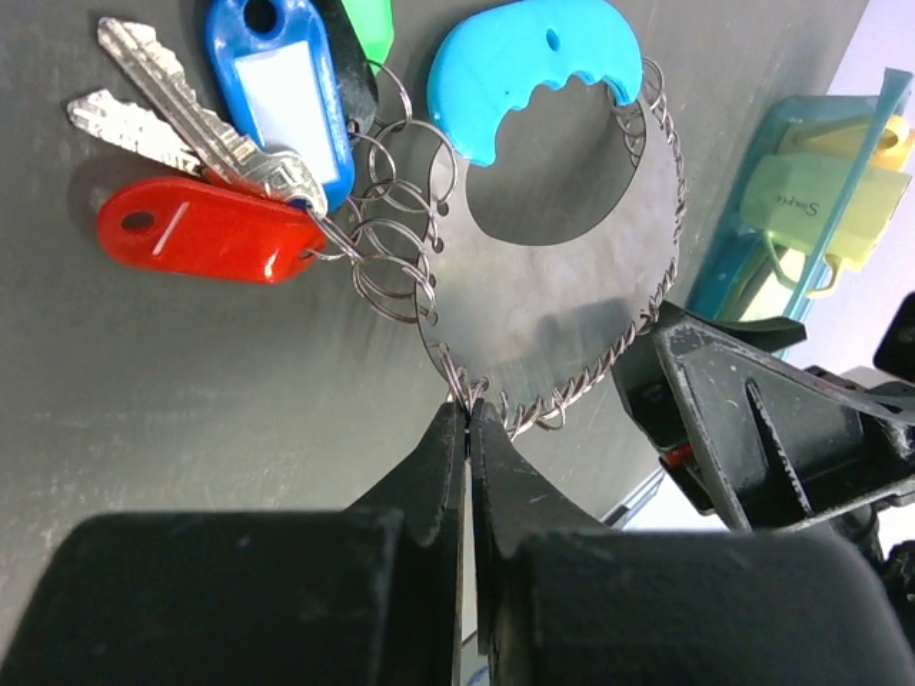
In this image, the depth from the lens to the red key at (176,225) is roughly 4.1 in.
